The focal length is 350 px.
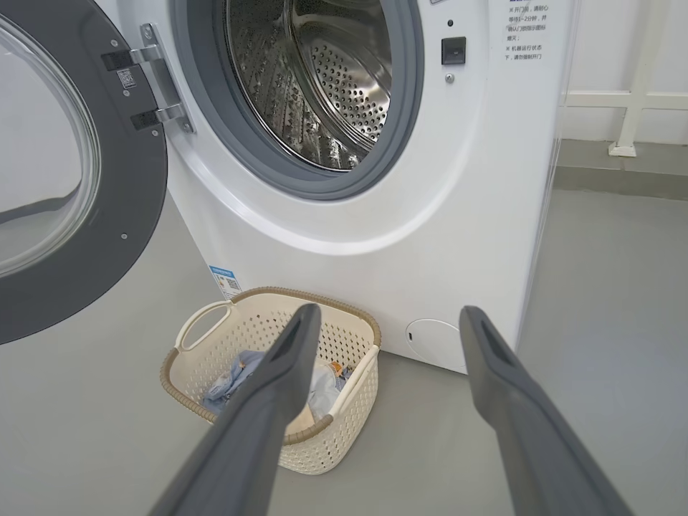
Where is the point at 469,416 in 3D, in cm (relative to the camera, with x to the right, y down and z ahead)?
(17.8, 22.7, 49.3)

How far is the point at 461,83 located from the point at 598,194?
2.803 feet

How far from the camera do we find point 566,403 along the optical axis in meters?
0.474

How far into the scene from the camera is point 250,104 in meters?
0.527

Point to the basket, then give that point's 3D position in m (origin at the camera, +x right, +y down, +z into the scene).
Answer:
[208,337], at (-0.210, 0.124, 0.573)

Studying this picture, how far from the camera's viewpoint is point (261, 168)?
510mm

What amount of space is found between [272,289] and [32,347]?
0.592m

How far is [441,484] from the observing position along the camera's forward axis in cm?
42.9

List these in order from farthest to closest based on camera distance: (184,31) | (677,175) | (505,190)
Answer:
(677,175), (184,31), (505,190)

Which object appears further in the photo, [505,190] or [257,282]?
[257,282]

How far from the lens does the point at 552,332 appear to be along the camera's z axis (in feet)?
1.904

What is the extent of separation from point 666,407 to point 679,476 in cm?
9.8

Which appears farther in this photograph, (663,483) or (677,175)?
(677,175)

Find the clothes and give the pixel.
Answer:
(236, 380)

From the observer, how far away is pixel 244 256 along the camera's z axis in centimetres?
63.5

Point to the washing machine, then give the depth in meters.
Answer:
(436, 201), 0.385 meters

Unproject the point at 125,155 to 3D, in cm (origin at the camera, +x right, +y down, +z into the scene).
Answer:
(-27.4, -12.9, 46.6)

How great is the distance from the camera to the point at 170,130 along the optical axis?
53.1 cm

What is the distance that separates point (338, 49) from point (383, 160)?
37.3 cm

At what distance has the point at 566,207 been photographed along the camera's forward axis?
0.905 meters
